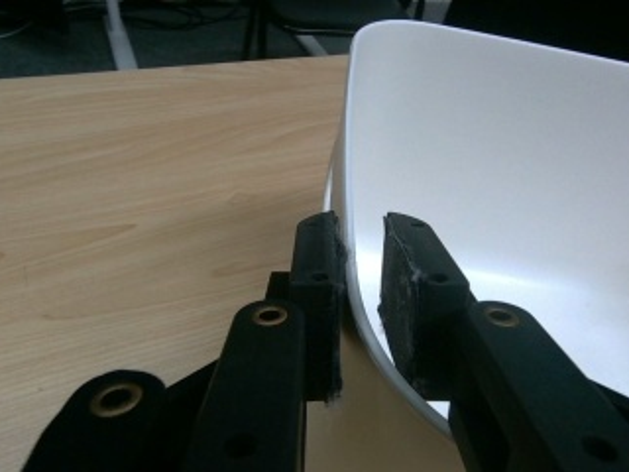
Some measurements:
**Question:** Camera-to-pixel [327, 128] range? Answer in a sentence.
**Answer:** Measured from the camera, pixel [327, 128] is 15.1 inches away.

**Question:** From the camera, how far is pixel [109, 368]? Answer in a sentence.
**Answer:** Pixel [109, 368] has a depth from the camera of 8.3 inches.

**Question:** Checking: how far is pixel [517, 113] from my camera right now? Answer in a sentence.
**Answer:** In this image, the depth of pixel [517, 113] is roughly 8.3 inches.

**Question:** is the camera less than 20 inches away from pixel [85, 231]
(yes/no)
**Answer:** Yes

